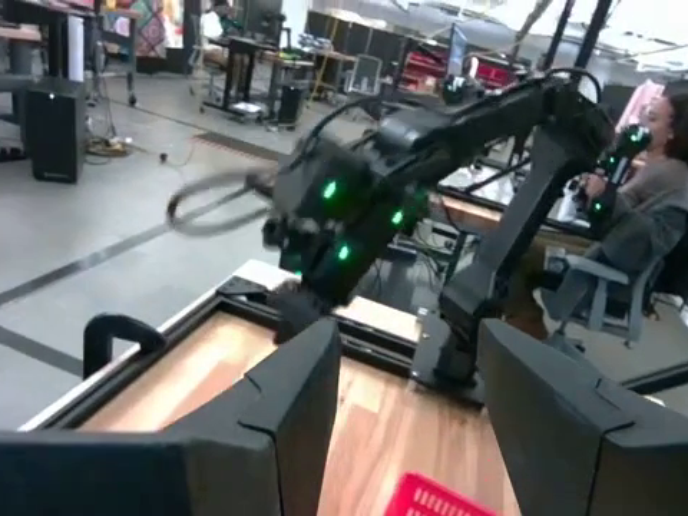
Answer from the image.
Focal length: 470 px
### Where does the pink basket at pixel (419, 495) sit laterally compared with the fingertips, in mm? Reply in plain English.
Taken left-right from the claw, the pink basket at pixel (419, 495) is located 34 mm right.

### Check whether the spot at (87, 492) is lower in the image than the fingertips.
Yes.

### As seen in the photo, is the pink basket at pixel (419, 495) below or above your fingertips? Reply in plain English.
The pink basket at pixel (419, 495) appears below the fingertips in the photo.

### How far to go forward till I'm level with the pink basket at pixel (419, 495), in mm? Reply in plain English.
Only counting the approach direction, the pink basket at pixel (419, 495) is forward of the fingertip plane by 246 mm.

